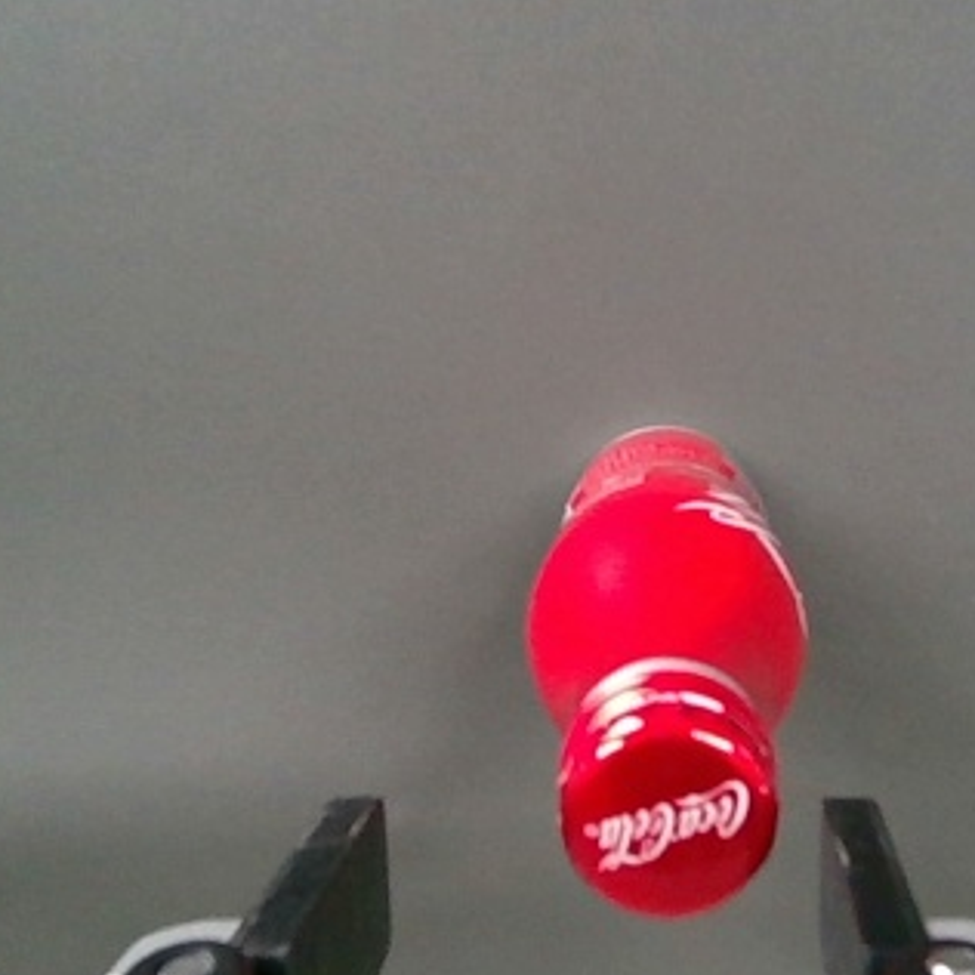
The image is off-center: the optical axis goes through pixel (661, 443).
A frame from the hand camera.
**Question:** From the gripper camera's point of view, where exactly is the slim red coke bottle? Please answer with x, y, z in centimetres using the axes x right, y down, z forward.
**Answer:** 0.0, 2.8, 17.5

